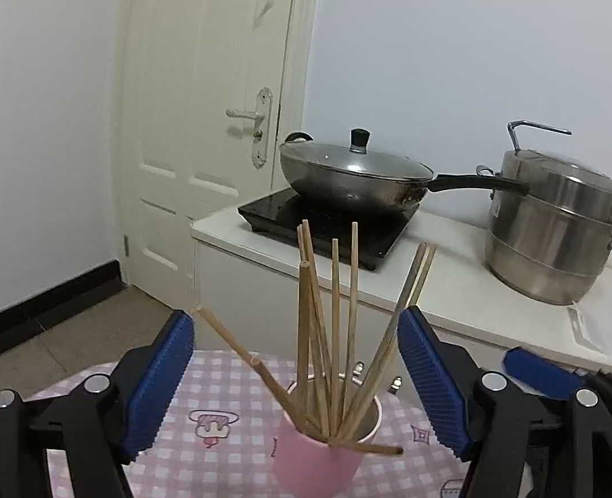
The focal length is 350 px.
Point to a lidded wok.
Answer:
(350, 173)

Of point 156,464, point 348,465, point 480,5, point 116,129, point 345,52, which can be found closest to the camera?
point 348,465

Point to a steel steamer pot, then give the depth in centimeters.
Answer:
(557, 230), 46.6 centimeters

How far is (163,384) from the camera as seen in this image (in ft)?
0.296

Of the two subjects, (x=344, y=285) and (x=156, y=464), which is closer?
(x=156, y=464)

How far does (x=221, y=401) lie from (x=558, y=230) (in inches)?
21.65

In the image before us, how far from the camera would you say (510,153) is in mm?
554

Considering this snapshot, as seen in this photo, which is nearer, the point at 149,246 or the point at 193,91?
the point at 193,91

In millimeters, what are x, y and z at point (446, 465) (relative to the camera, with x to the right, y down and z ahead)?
(152, 236, 306)

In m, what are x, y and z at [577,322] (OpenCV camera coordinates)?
(0.448, 0.131, 0.446)

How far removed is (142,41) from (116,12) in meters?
0.269

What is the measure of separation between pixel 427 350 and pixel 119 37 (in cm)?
166.9

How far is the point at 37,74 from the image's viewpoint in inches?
37.66

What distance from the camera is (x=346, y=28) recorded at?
81.1cm

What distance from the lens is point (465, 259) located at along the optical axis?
646 millimetres

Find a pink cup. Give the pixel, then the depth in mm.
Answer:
(317, 463), 236 mm

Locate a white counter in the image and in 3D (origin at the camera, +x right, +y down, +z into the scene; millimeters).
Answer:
(458, 293), at (245, 74, 527)

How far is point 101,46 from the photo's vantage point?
1.156 m

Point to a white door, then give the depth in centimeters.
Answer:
(214, 88), 106.2 centimeters

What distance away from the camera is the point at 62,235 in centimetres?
132.9

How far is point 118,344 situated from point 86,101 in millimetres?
1051

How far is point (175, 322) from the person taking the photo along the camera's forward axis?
0.108 metres
